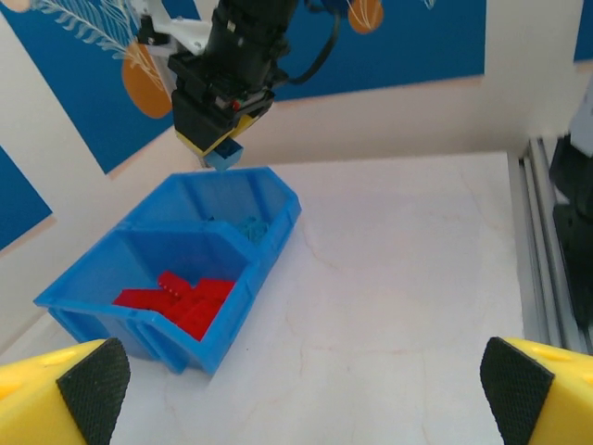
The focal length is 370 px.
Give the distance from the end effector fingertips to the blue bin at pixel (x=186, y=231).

425mm from the fingertips.

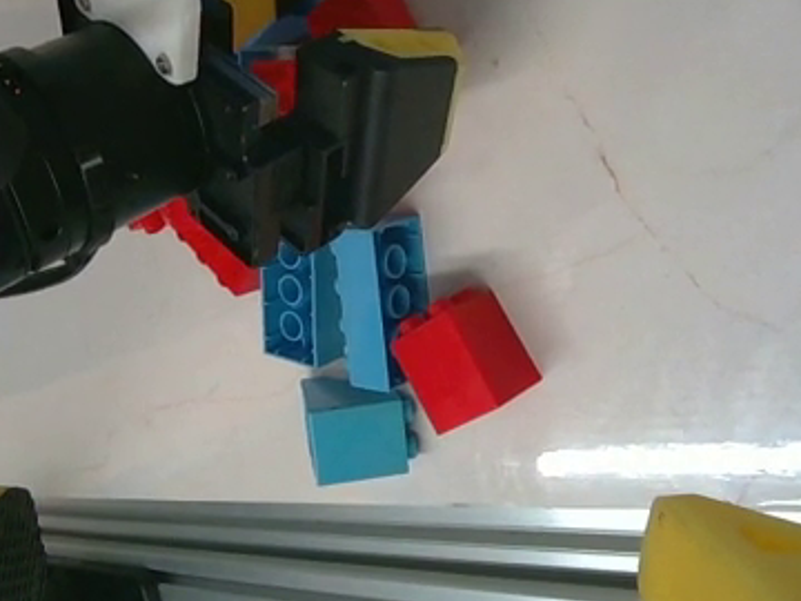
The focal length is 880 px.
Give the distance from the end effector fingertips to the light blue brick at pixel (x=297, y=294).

285mm from the fingertips.

